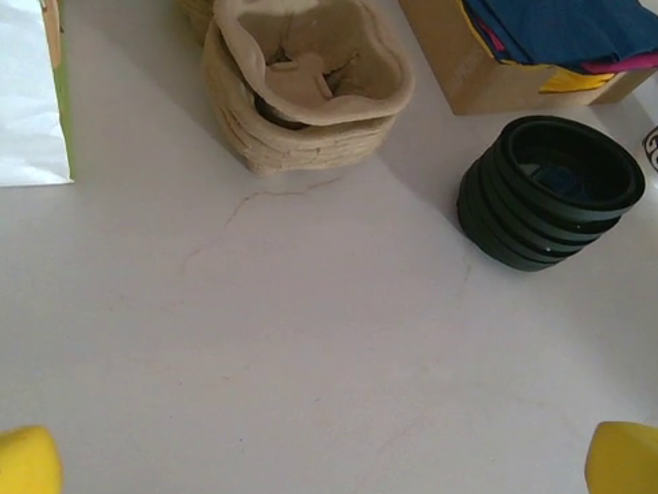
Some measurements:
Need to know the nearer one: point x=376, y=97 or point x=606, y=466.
point x=606, y=466
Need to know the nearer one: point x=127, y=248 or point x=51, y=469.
point x=51, y=469
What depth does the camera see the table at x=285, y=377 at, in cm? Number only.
29.0
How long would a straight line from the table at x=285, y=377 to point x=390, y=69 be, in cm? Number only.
18.4
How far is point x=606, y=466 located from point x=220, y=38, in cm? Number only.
26.5
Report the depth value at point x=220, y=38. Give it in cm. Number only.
28.2
